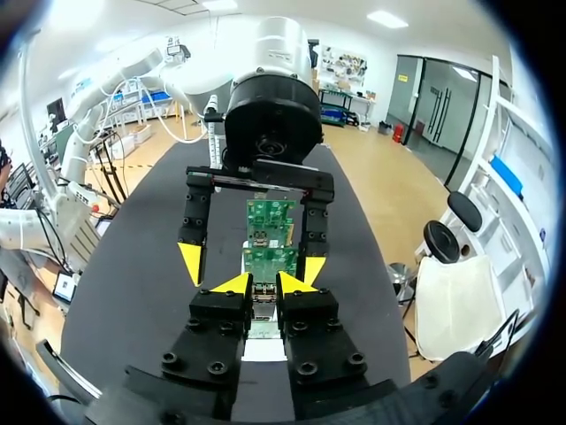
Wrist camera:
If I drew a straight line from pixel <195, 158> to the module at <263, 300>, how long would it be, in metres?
0.60 m
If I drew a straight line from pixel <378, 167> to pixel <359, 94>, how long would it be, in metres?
2.22 m
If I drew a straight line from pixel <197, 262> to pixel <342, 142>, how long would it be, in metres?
3.17 m
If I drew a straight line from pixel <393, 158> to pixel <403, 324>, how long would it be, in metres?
3.22 m
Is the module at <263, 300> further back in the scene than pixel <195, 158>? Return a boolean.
false
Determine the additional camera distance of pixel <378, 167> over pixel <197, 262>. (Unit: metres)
That's about 2.13 m.
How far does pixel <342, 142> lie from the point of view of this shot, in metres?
It's 2.83 m away.
